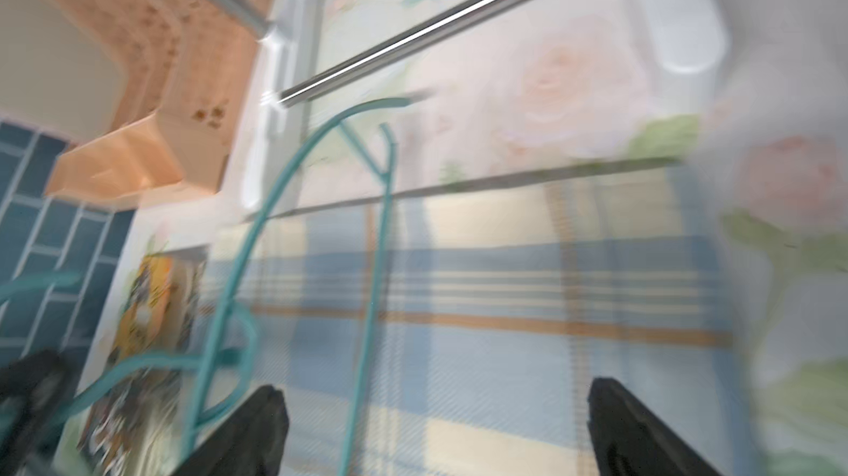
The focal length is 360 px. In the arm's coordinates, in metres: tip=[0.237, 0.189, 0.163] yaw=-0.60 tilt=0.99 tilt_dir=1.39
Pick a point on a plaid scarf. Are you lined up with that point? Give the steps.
Plaid scarf: pixel (493, 302)
Where the gripper would land, going straight down: (555, 378)
Gap right in the picture ≈ -0.033 m
Gap up in the picture ≈ 0.039 m
Picture right, in the arm's axes = (cos(yaw), sin(yaw)) = (cos(-0.60), sin(-0.60)) = (0.825, -0.565)
Picture up, in the arm's axes = (-sin(yaw), cos(yaw)) = (0.565, 0.825)
Move = gap right × picture right + gap up × picture up = -0.033 × (0.825, -0.565) + 0.039 × (0.565, 0.825) = (-0.005, 0.051) m
Target = tip + move = (0.237, 0.189) + (-0.005, 0.051) = (0.232, 0.240) m
Length of the move = √((-0.005)² + 0.051²) = 0.051 m
Lined up (within 0.02 m)? 0.051 ≥ 0.02, so no
